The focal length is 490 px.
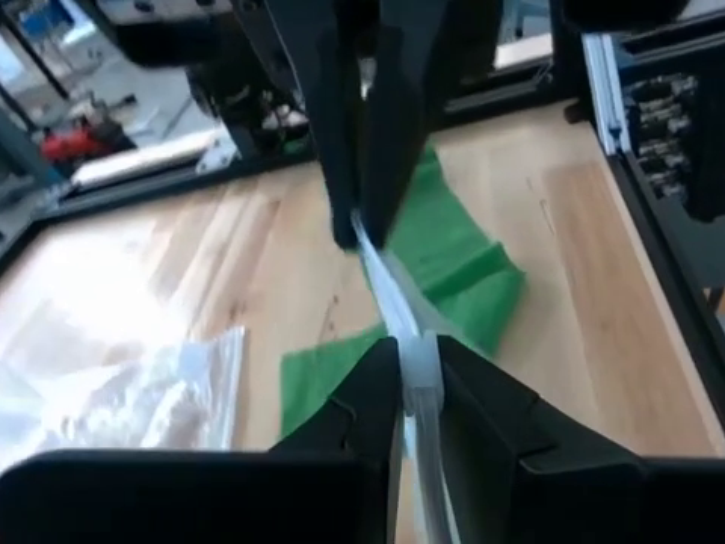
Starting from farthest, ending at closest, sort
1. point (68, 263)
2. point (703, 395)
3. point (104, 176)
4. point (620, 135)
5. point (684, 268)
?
point (104, 176) → point (68, 263) → point (620, 135) → point (684, 268) → point (703, 395)

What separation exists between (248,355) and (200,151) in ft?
1.26

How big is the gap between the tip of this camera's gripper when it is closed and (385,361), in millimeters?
21

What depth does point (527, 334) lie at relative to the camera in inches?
12.24

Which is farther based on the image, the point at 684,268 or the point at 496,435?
the point at 684,268

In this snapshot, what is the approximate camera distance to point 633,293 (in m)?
0.30

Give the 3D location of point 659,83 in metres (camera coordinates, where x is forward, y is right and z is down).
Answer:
(0.465, 0.286, -0.182)

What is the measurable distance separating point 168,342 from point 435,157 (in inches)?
11.50

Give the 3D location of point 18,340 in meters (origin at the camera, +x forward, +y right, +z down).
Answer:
(0.514, -0.362, 0.072)

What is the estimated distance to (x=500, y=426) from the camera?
0.214 ft

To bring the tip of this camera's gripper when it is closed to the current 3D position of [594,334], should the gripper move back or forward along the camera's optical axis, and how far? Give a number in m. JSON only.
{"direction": "forward", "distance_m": 0.185}

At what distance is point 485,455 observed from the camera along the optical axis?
69 mm

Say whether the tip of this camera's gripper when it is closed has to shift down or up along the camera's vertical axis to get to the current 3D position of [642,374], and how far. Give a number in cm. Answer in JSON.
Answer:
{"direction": "down", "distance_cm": 3.7}

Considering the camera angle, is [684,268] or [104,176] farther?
[104,176]

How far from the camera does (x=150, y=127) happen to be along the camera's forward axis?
10.535 ft

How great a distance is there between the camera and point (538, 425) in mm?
65

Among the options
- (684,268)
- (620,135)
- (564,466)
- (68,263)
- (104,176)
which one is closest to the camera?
(564,466)

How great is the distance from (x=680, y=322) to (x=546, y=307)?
0.250 ft

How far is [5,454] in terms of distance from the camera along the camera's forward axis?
377 millimetres

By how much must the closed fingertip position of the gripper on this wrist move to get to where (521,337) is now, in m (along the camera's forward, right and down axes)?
(0.201, 0.090, 0.022)

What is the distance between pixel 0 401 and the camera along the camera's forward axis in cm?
35.8

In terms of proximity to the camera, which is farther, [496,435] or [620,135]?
[620,135]

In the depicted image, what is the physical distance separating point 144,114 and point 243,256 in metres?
3.41

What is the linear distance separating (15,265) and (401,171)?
0.71 metres

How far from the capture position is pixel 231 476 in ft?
0.11

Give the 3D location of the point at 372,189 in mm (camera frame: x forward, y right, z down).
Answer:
(124, 2, -21)

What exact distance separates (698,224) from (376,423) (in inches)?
24.73
